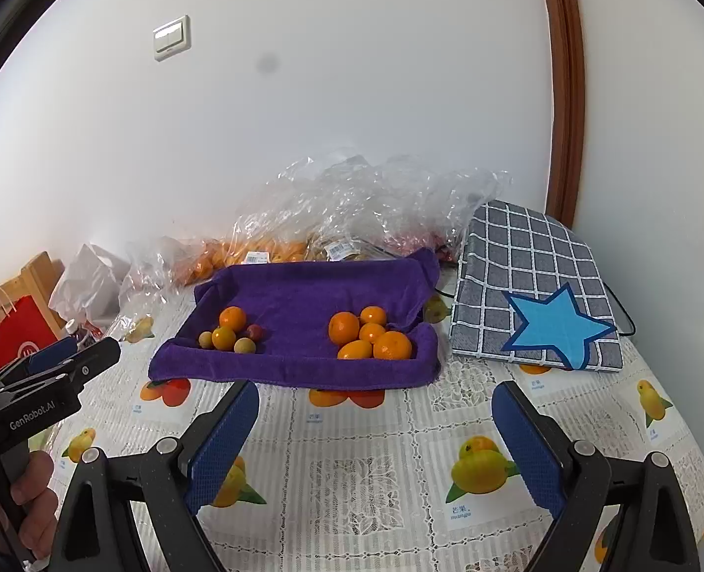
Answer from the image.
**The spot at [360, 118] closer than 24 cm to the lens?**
no

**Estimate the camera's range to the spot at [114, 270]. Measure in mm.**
688 mm

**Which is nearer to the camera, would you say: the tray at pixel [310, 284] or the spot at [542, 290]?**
the spot at [542, 290]

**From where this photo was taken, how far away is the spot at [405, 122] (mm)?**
527 mm

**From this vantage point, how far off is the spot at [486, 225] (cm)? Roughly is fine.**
47 cm

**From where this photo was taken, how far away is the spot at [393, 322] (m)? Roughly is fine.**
0.39 m

